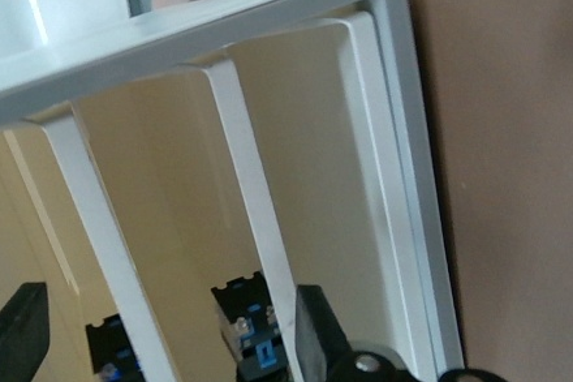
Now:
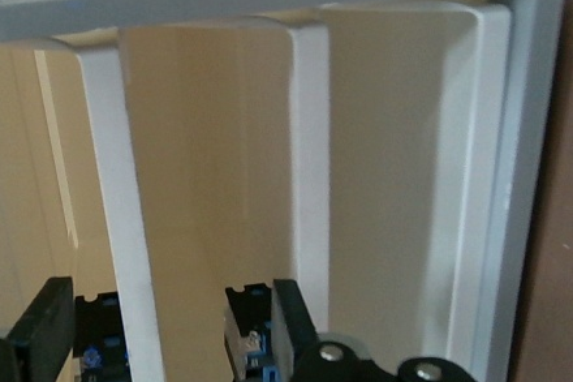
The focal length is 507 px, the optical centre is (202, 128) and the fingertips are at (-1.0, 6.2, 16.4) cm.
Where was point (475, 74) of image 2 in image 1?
[359, 68]
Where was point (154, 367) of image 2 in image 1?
[160, 362]
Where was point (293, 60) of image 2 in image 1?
[213, 92]
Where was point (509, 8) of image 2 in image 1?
[370, 13]
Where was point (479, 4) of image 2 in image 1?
[348, 14]
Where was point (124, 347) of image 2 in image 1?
[133, 355]
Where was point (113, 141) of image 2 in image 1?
[83, 189]
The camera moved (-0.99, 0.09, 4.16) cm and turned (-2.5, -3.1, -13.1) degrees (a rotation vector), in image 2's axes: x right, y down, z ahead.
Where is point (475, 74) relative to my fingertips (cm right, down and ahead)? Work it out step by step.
Same point in image 1: (359, 68)
Lens distortion: small
Corrected for the turn = (359, 68) rotated by (2.5, 3.1, 13.1) degrees = (403, 86)
Parallax in x = 403 - 475 = -72 px
Pixels from centre = 403 - 202 = 201 px
Depth = (focal length * move right - pixels from centre * move ahead) / parallax = (507 * (-0.99) - 201 * 4.16) / (-72) = (-501.93 - 836.16) / (-72) = -1338.09 / (-72) = 18.6 cm
Right of the camera ~ 10.2 cm
Down from the camera ~ -2.0 cm
Offset = (right, down, depth) - fingertips = (10.2, -2.0, 18.6) - (-1.0, 6.2, 16.4) = (11.2, -8.2, 2.2) cm
Between the fingers? no
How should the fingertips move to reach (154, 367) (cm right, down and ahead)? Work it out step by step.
Same point in image 1: (160, 362)
Lens distortion: small
Corrected for the turn = (160, 362) rotated by (2.5, 3.1, 13.1) degrees = (140, 323)
Parallax in y = 323 - 367 = -44 px
Pixels from centre = 323 - 128 = 195 px
Depth = (focal length * move down - pixels from centre * move ahead) / parallax = (507 * 0.09 - 195 * 4.16) / (-44) = (45.63 - 811.2) / (-44) = -765.57 / (-44) = 17.4 cm
Right of the camera = (x - centre x) * depth / focal length = (154 - 202) * 17.4 / 507 = -1.6 cm
Down from the camera = (y - centre y) * depth / focal length = (367 - 128) * 17.4 / 507 = 8.2 cm
Offset = (right, down, depth) - fingertips = (-1.6, 8.2, 17.4) - (-1.0, 6.2, 16.4) = (-0.6, 2.0, 1.0) cm
Between the fingers? no
